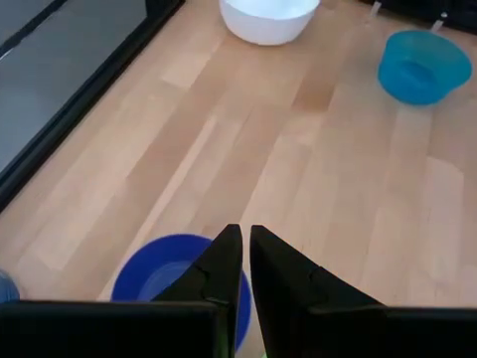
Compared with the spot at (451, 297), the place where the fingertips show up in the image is higher.
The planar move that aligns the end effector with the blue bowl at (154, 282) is 7.0 cm left and 14.8 cm down.
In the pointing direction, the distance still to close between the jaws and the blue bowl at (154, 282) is 17.0 cm.
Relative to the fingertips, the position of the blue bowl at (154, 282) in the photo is lower.
